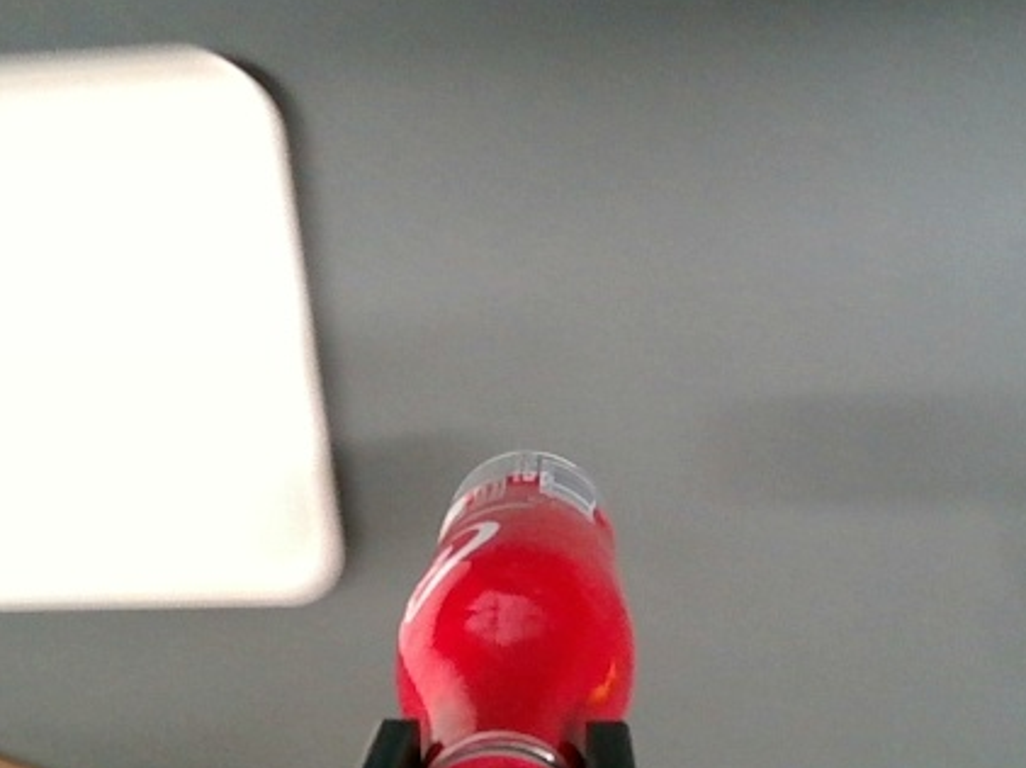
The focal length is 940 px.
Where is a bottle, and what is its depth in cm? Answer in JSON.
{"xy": [519, 640], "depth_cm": 16.5}
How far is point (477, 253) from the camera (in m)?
0.425
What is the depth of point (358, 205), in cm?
42.1
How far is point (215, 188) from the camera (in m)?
0.418
